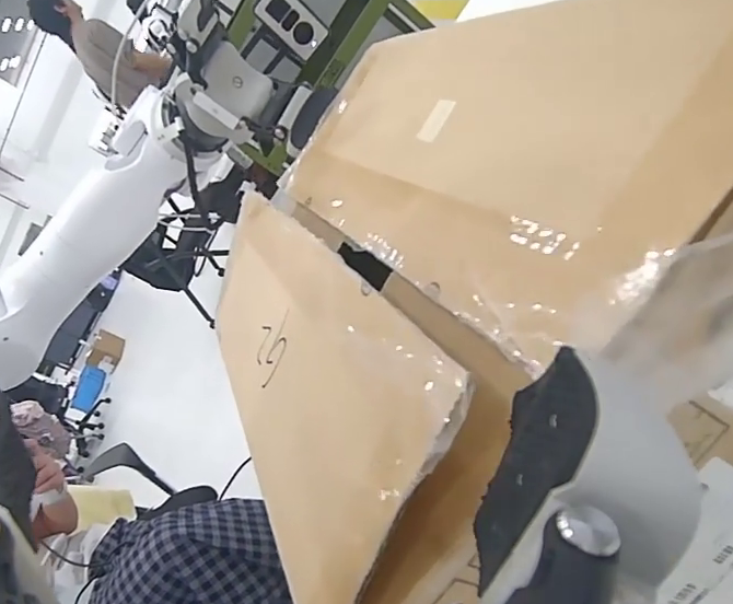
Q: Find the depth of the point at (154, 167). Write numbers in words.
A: four hundred eighty-seven millimetres
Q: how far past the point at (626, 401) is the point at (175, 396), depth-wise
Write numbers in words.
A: two thousand eight hundred thirty-four millimetres
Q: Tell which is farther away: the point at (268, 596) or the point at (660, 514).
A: the point at (268, 596)
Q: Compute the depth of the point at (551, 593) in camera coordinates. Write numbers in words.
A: sixty-seven millimetres
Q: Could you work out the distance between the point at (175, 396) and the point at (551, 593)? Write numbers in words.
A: three thousand one hundred thirty millimetres
